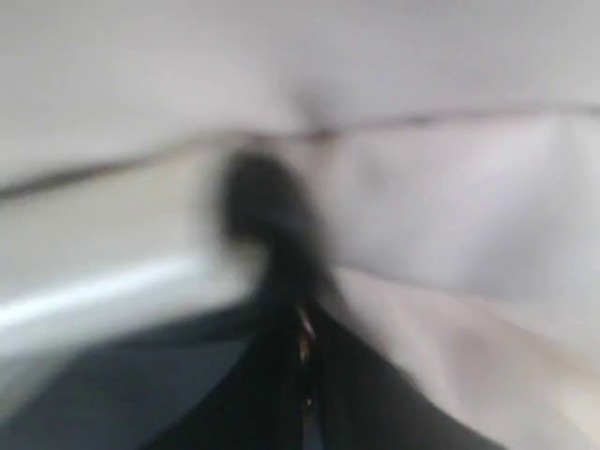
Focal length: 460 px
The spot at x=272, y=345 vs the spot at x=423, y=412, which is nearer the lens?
the spot at x=423, y=412
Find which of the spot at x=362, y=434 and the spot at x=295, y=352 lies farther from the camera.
the spot at x=295, y=352
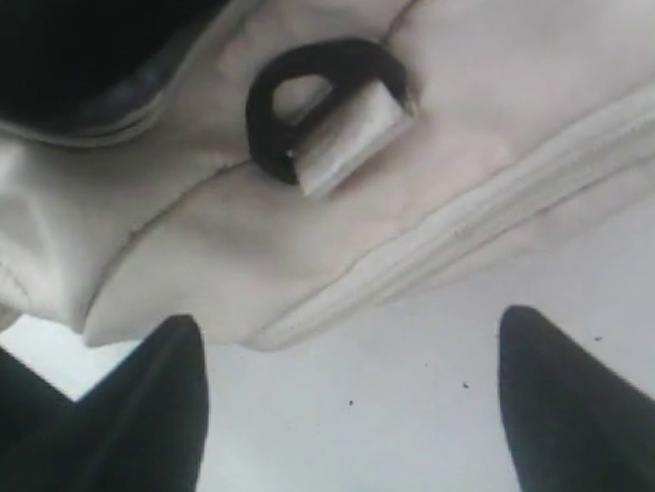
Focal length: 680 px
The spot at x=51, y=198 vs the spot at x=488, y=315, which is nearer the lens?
the spot at x=51, y=198
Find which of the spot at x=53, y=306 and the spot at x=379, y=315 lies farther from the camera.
the spot at x=379, y=315
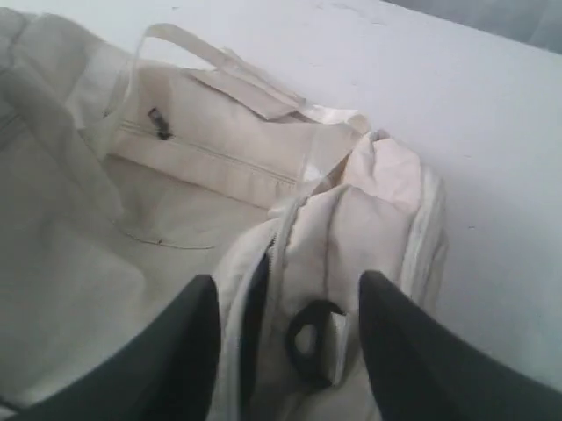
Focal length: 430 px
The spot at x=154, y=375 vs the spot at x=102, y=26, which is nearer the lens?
the spot at x=154, y=375
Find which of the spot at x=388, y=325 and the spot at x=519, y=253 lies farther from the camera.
the spot at x=519, y=253
